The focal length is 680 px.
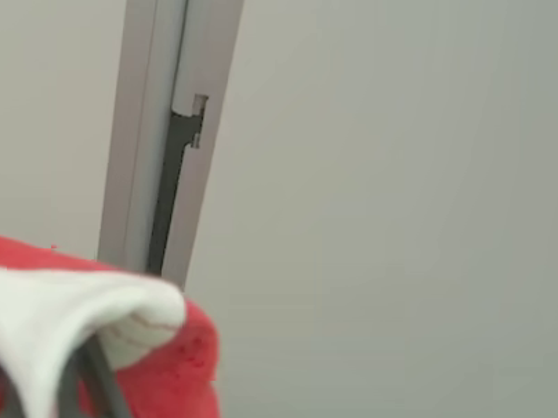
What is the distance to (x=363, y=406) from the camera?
0.51 metres

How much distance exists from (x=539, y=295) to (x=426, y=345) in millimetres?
69

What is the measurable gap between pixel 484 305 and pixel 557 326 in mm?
43

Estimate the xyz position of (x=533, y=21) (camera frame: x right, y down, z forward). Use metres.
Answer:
(0.125, -0.096, 0.426)

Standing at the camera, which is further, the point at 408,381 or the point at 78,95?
the point at 408,381

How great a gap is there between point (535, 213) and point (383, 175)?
3.37 inches

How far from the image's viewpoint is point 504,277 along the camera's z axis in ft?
1.55

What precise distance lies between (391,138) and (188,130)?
11.9cm

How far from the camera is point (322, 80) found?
437 millimetres

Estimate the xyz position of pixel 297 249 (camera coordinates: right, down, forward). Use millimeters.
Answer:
(11, 26, 472)

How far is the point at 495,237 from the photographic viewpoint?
0.46 metres

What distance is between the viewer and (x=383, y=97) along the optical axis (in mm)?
440

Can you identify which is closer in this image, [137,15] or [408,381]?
[137,15]

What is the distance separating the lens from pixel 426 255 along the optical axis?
46.9 cm

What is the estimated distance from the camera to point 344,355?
0.49 meters

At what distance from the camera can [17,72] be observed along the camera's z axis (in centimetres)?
43.7

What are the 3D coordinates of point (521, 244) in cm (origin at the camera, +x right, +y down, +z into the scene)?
(13.6, 2.3, 46.4)

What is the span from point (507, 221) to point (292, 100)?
0.472 ft

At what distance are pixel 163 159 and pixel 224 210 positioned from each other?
0.172ft

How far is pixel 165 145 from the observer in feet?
1.49
